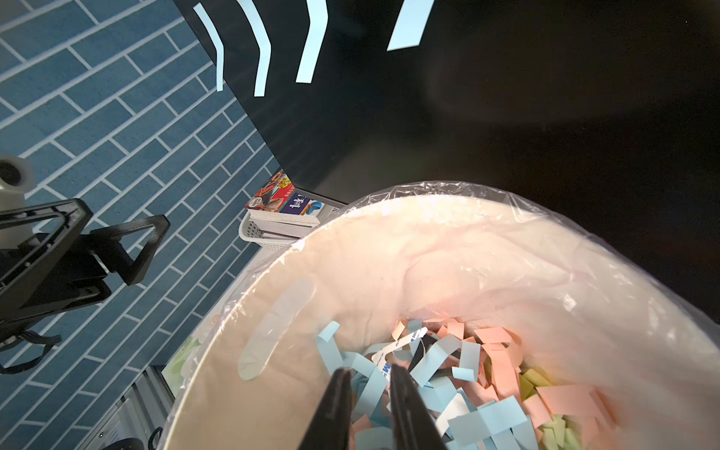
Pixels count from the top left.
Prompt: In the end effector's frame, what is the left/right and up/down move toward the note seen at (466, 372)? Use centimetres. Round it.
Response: 10 centimetres to the right, 14 centimetres down

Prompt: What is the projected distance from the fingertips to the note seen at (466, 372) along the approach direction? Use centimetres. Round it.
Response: 10 centimetres

